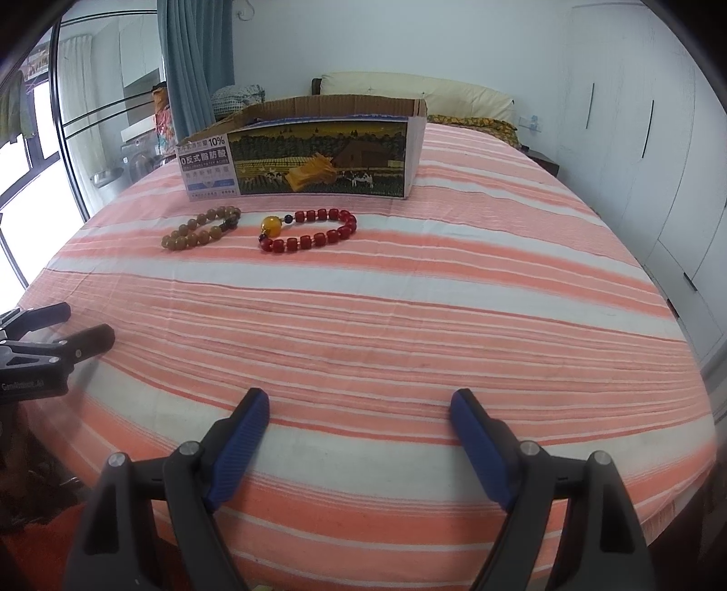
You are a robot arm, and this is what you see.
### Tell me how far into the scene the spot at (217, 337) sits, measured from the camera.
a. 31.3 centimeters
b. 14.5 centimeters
b

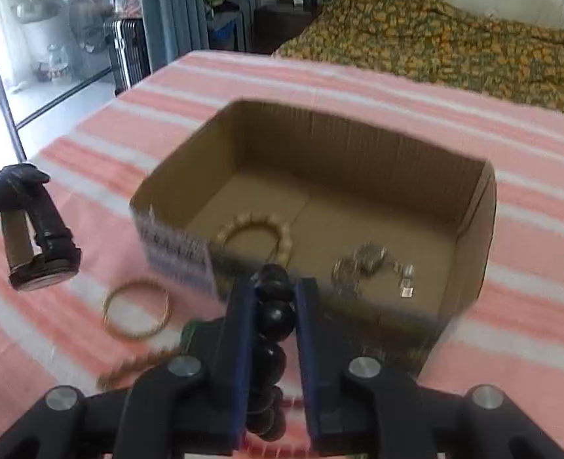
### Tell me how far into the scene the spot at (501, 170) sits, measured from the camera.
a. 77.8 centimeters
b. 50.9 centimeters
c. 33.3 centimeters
b

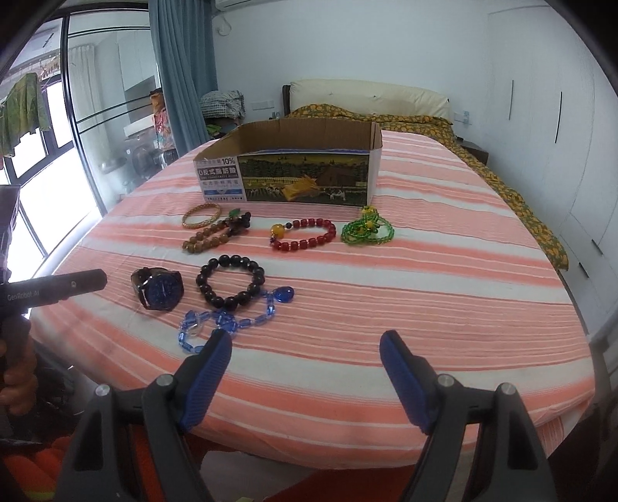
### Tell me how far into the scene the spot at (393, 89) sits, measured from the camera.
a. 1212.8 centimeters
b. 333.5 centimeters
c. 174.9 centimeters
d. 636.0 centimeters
c

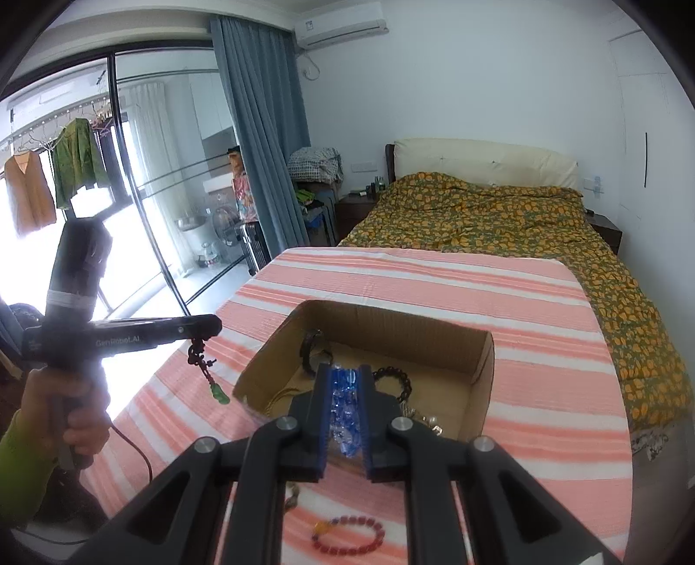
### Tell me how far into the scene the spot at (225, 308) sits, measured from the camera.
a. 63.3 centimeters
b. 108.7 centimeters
a

